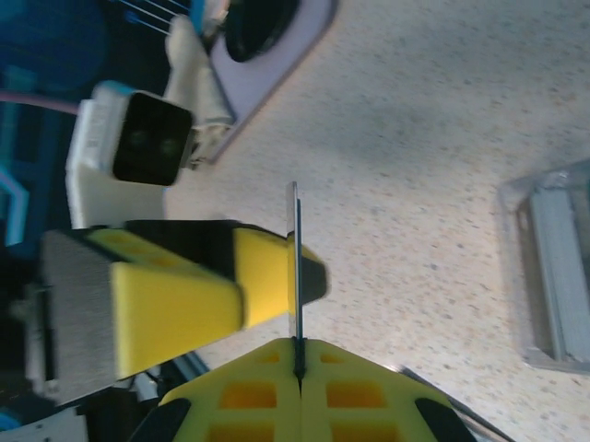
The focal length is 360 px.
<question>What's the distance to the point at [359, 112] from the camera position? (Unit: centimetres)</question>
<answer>34.8 cm</answer>
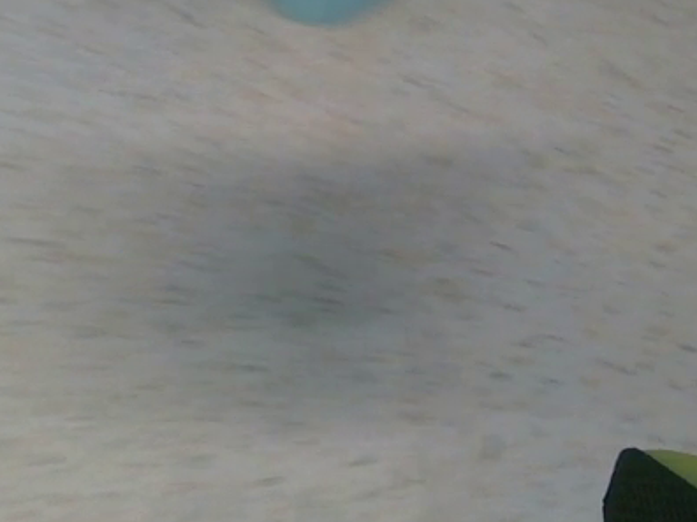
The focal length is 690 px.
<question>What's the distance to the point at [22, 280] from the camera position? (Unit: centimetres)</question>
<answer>22.1 cm</answer>
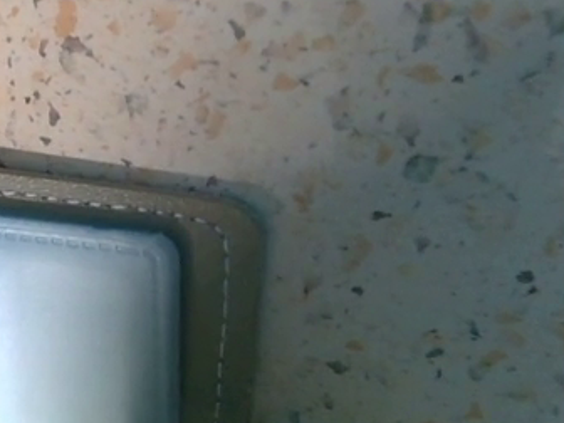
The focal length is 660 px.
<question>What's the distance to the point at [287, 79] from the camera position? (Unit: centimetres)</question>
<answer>7.5 cm</answer>
